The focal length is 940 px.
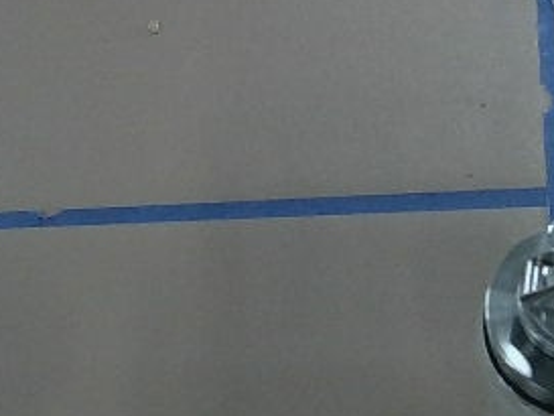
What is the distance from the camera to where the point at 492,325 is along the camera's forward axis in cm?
26.2

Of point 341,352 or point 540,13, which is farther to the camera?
point 540,13

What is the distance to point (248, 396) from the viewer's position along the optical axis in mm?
435

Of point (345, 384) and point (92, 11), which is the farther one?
point (92, 11)

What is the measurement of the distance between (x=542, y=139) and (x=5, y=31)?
12.50 inches

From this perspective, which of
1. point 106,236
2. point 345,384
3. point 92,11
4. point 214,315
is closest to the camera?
point 345,384

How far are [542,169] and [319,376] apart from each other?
146mm

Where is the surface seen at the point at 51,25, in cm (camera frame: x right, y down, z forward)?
(-13.2, -10.7, 55.5)

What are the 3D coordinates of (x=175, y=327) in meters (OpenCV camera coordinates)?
(-0.049, 0.058, 0.458)

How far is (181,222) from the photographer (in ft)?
1.580

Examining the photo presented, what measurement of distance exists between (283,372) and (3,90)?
240mm

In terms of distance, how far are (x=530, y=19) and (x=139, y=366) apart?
0.868ft

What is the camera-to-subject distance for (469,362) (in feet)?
1.369

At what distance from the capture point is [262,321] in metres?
0.449

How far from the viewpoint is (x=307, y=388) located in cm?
43.0

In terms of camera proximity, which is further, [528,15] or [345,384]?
[528,15]

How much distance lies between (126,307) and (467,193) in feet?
0.581

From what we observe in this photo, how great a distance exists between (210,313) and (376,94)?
0.141 meters

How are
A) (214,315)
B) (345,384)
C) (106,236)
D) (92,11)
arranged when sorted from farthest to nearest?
1. (92,11)
2. (106,236)
3. (214,315)
4. (345,384)

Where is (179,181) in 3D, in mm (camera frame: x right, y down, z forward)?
(-51, -14, 492)

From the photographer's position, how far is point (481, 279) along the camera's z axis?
1.417 ft

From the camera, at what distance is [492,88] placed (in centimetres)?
47.1

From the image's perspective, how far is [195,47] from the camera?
1.720 feet
